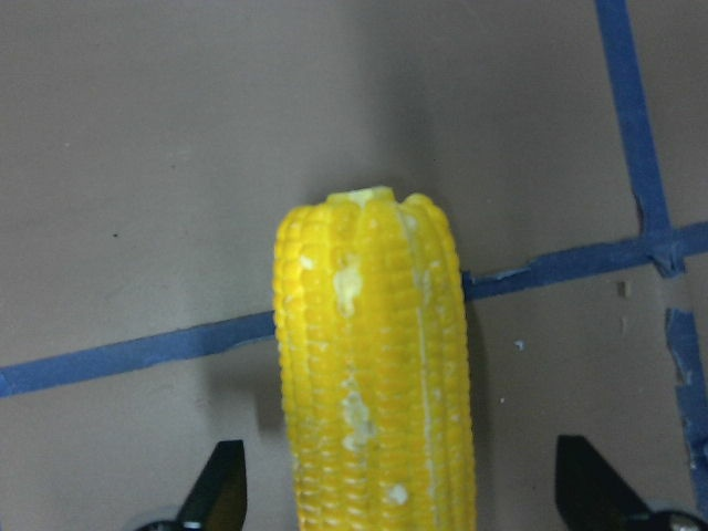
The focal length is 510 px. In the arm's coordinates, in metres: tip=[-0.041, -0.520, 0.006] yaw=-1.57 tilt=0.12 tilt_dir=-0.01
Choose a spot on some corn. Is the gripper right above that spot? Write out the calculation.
Corn: at (372, 329)
Where the gripper would land: (396, 451)
Gap right in the image ≈ -0.008 m
Gap up in the image ≈ 0.043 m
Image right, in the arm's axes = (cos(yaw), sin(yaw)) = (cos(-1.57), sin(-1.57)) = (0.001, -1.000)
Image up, in the arm's axes = (-sin(yaw), cos(yaw)) = (1.000, 0.001)
Move = gap right × image right + gap up × image up = -0.008 × (0.001, -1.000) + 0.043 × (1.000, 0.001) = (0.043, 0.008) m
New position = tip + move = (-0.041, -0.520) + (0.043, 0.008) = (0.002, -0.512) m
Length of the move = √(0.043² + 0.008²) = 0.044 m
Lined up (within 0.02 m)? 0.044 ≥ 0.02, so no
